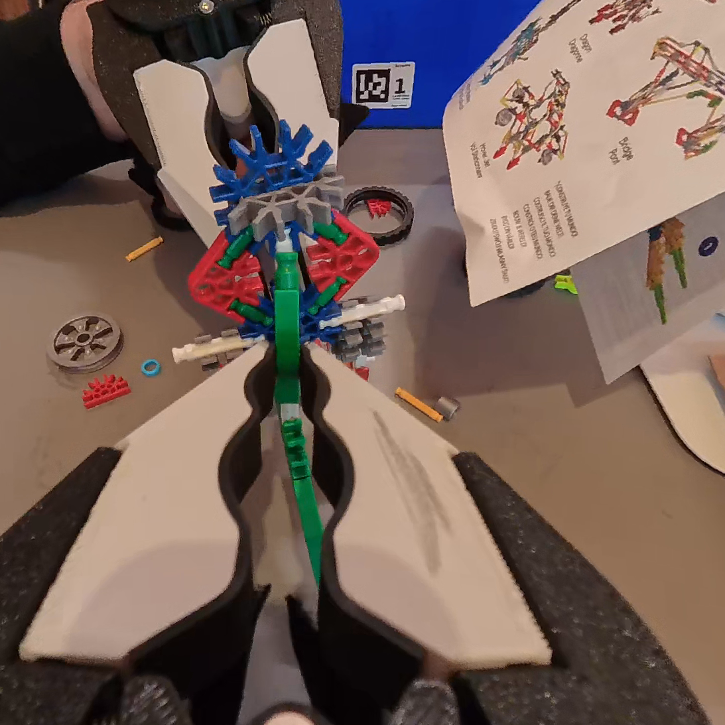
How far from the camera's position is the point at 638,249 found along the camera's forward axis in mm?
238

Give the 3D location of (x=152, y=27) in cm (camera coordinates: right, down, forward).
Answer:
(-7.9, -12.1, 19.9)

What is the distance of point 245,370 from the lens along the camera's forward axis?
0.116 metres

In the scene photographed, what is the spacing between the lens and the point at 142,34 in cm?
20.2

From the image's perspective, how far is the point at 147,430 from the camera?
0.095 meters

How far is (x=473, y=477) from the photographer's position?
92 millimetres

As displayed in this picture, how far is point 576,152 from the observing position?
0.192 m

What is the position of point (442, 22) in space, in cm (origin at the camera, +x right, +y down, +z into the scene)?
(4.3, -19.9, 34.8)

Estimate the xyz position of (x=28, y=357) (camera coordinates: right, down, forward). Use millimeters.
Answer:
(-178, -1, 262)

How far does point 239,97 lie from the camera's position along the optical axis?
0.227 m

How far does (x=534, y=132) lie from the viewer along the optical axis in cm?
21.0

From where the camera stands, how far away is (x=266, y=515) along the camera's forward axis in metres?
0.218

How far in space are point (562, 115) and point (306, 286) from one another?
0.379 ft
